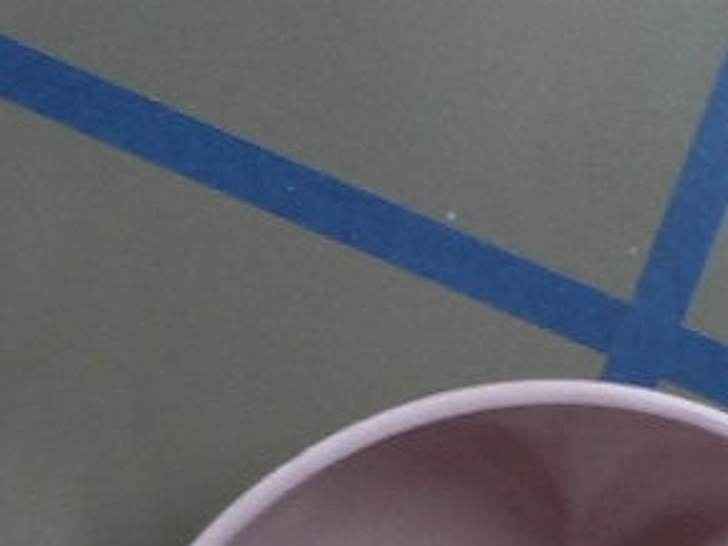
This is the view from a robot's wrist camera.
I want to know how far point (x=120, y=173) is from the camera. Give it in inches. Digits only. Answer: 8.0
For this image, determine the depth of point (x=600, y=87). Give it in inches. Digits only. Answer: 8.0
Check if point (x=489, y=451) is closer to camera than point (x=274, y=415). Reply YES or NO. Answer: YES
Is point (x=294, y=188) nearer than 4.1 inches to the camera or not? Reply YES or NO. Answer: NO
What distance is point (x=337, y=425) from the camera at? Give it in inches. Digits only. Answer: 8.0
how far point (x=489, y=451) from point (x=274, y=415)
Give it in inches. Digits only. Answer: 1.9
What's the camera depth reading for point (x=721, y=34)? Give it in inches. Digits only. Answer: 8.0
